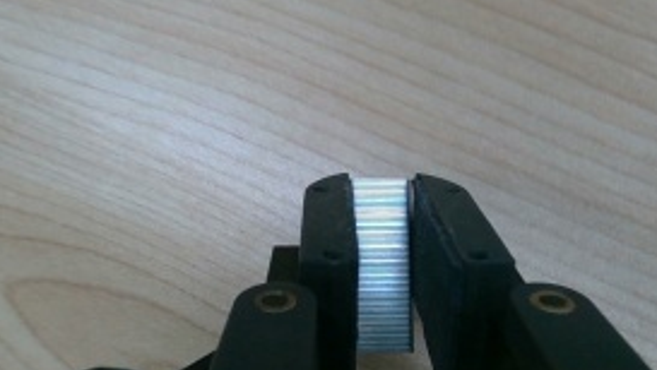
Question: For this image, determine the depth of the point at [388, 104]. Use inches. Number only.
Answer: 5.2

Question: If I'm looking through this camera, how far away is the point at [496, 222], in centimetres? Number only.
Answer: 12.3

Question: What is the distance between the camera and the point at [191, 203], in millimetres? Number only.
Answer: 128

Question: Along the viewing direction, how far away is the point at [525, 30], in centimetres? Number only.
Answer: 13.7

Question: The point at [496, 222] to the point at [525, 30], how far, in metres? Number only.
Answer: 0.053

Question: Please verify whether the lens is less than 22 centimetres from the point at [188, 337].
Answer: yes

